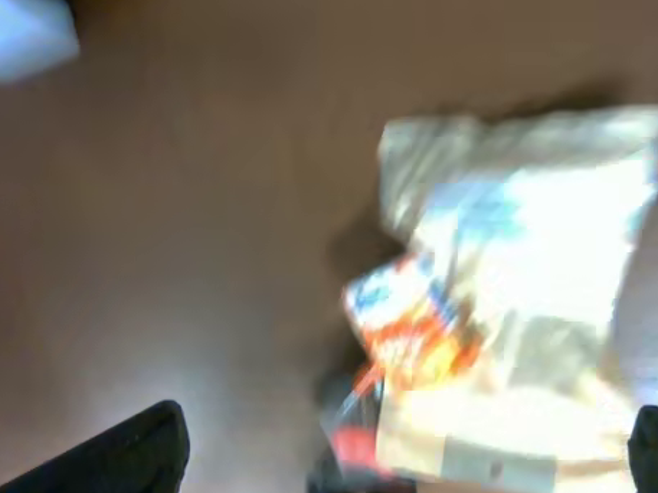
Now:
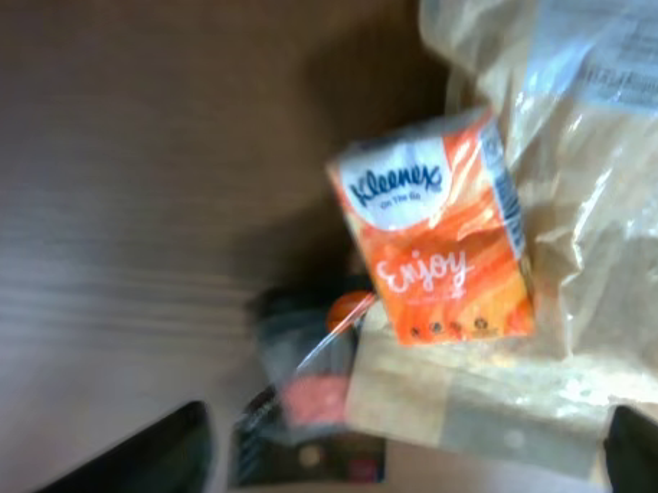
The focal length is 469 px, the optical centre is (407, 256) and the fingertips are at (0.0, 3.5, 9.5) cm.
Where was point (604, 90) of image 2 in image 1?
[473, 230]
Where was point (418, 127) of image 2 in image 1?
[384, 262]
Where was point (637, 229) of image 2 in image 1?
[532, 311]
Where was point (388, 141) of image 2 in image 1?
[368, 272]
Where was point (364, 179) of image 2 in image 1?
[358, 293]
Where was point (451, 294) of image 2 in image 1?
[415, 355]
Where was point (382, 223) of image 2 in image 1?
[370, 319]
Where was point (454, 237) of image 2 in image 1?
[410, 321]
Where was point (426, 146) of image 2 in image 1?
[387, 270]
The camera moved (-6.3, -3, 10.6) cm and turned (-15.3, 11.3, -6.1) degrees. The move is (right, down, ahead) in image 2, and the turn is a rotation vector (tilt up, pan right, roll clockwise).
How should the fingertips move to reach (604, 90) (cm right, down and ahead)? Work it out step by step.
Same point in image 1: (473, 230)
Lens distortion: small
Corrected for the turn = (473, 230) rotated by (15.3, -11.3, 6.1) degrees = (390, 103)
Disparity in x = 390 − 604 = -214 px
Pixels from centre = 390 − 407 = -17 px
Depth = (focal length × move right − pixels from centre × move ahead) ÷ disparity = (469 × (-6.3) − (-17) × 10.6) ÷ (-214) = (-2954.7 − (-180.2)) ÷ (-214) = -2774.5 ÷ (-214) = 13.0 cm
Right of the camera = (x − centre x) × depth ÷ focal length = (604 − 407) × 13.0 ÷ 469 = 5.5 cm
Down from the camera = (y − centre y) × depth ÷ focal length = (90 − 256) × 13.0 ÷ 469 = -4.6 cm
Offset = (right, down, depth) − fingertips = (5.5, -4.6, 13.0) − (0.0, 3.5, 9.5) = (5.5, -8.1, 3.5) cm
If I closed now, would that point be between the fingertips? no
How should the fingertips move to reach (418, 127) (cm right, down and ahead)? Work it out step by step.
Same point in image 1: (384, 262)
Lens distortion: small
Corrected for the turn = (384, 262) rotated by (15.3, -11.3, 6.1) degrees = (293, 124)
Disparity in x = 293 − 418 = -125 px
Pixels from centre = 293 − 407 = -114 px
Depth = (focal length × move right − pixels from centre × move ahead) ÷ disparity = (469 × (-6.3) − (-114) × 10.6) ÷ (-125) = (-2954.7 − (-1208.4)) ÷ (-125) = -1746.3 ÷ (-125) = 14.0 cm
Right of the camera = (x − centre x) × depth ÷ focal length = (418 − 407) × 14.0 ÷ 469 = 0.3 cm
Down from the camera = (y − centre y) × depth ÷ focal length = (127 − 256) × 14.0 ÷ 469 = -3.9 cm
Offset = (right, down, depth) − fingertips = (0.3, -3.9, 14.0) − (0.0, 3.5, 9.5) = (0.3, -7.4, 4.5) cm
If I closed now, would that point be between the fingertips? no
